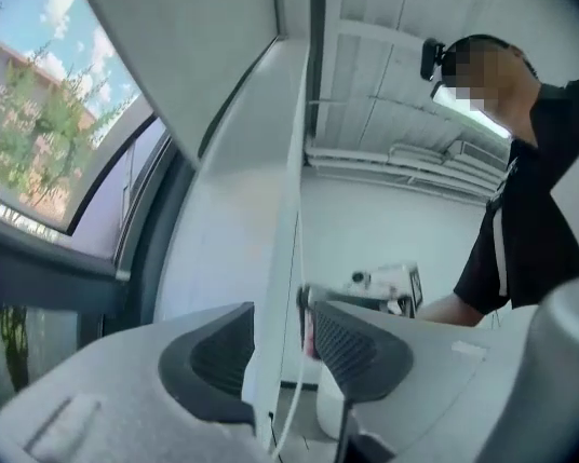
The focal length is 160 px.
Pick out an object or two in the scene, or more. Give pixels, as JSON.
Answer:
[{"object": "chain", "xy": [301, 255]}]

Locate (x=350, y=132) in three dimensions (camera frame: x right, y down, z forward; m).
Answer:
(0.730, -1.159, 1.678)

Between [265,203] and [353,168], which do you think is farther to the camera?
[353,168]

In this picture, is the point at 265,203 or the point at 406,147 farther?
the point at 406,147

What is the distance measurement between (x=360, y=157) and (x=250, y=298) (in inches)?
71.73

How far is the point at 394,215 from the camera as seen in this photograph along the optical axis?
1.888 meters

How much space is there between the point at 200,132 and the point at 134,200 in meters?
0.218

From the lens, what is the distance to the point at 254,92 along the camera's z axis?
44.9 cm

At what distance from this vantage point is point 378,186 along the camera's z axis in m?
1.990

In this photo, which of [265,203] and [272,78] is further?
[272,78]

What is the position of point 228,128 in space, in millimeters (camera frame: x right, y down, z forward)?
(-171, -292, 395)

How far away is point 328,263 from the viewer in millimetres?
1765

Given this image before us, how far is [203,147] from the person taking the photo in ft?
1.198

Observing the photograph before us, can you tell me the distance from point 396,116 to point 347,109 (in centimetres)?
54.7

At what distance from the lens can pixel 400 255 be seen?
1.766 meters

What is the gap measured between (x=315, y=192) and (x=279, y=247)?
1.796m

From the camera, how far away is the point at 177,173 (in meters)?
0.314

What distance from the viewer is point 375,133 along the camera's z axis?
63.44 inches
